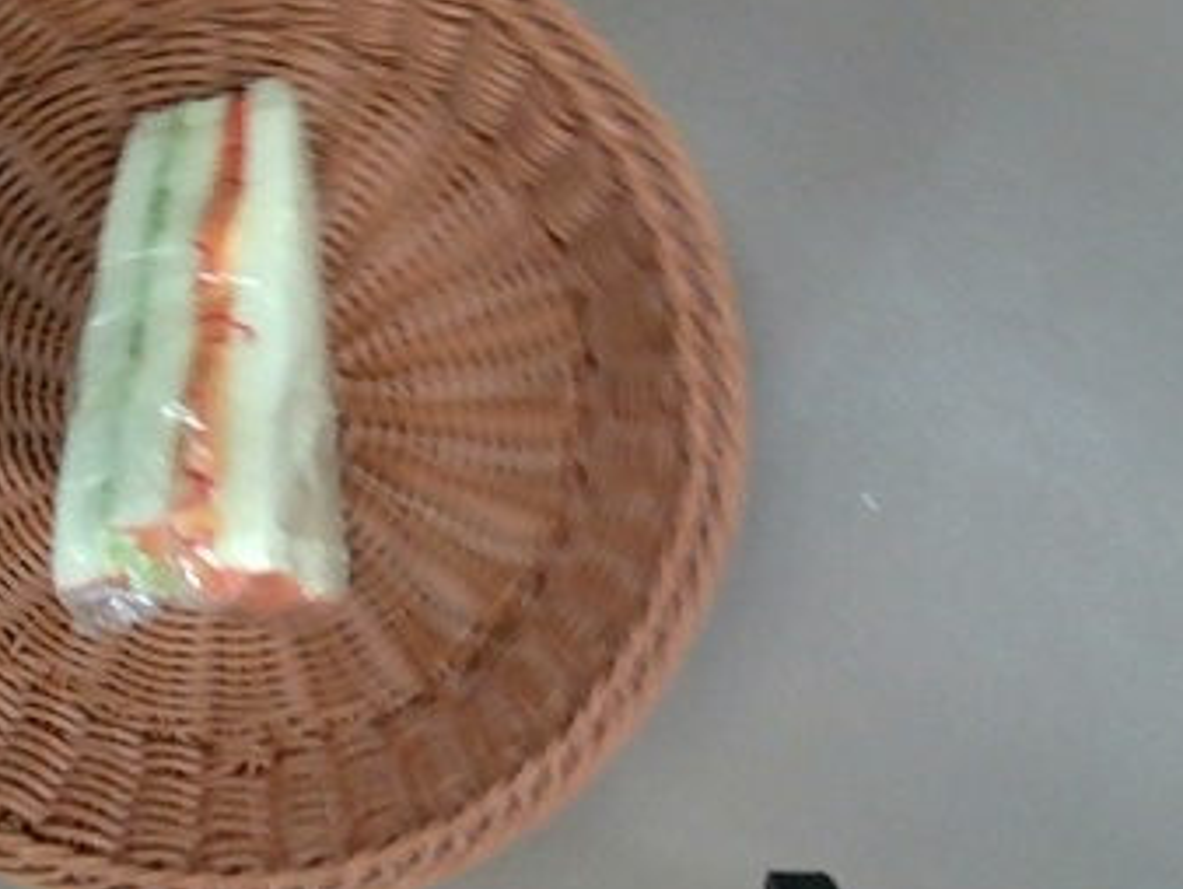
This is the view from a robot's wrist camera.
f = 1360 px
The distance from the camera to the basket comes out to 42 cm.
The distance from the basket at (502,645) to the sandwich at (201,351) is 14 cm.
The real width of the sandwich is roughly 6 cm.
